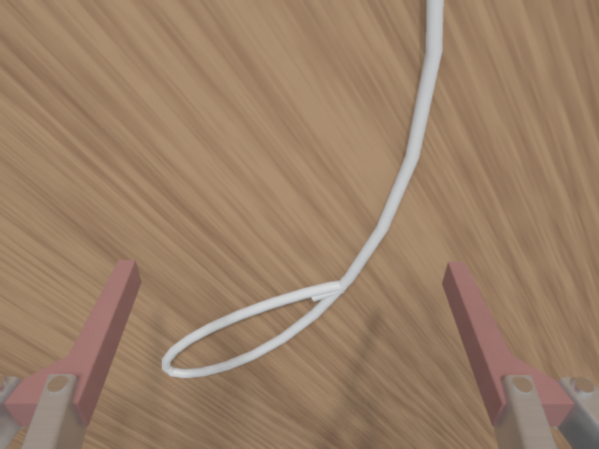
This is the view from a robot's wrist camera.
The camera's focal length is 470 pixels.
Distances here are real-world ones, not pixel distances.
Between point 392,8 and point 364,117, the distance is 3.8 centimeters.
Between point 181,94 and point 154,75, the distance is 1.0 centimeters.
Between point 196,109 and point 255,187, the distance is 3.9 centimeters.
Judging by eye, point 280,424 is 31.1 centimeters from the camera.
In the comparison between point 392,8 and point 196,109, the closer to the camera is point 392,8.
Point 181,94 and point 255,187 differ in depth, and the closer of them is point 181,94.
